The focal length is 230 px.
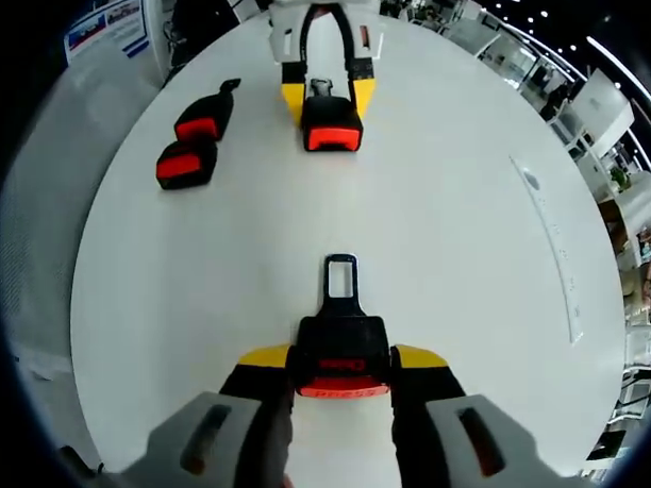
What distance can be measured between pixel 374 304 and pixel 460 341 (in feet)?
0.24

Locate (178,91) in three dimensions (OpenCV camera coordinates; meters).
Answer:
(-0.238, -0.244, 0.240)

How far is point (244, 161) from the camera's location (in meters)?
0.18

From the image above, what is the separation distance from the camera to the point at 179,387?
0.342 ft

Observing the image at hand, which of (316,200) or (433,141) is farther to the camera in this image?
(433,141)

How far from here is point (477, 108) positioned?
0.968 feet

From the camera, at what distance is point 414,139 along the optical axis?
21.4cm

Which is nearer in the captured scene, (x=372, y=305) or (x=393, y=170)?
(x=372, y=305)

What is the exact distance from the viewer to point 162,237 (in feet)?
0.48

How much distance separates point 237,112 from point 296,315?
0.23 m

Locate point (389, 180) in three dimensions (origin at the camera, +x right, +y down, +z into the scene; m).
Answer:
(0.055, -0.056, 0.184)

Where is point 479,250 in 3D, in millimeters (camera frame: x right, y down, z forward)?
(135, 5, 166)

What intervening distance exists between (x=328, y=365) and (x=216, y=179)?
164 millimetres

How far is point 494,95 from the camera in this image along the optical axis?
381 mm

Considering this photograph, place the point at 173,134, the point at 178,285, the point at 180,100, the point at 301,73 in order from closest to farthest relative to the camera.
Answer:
the point at 178,285 < the point at 301,73 < the point at 173,134 < the point at 180,100

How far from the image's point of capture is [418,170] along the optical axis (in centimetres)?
19.4

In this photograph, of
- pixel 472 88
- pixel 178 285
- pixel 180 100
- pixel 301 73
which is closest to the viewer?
pixel 178 285

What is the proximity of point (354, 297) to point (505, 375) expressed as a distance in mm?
158

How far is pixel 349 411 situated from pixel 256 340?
0.07 m

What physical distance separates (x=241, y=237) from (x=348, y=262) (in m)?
0.08

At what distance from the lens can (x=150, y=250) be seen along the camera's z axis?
14.0 centimetres

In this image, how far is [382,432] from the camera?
0.10 m
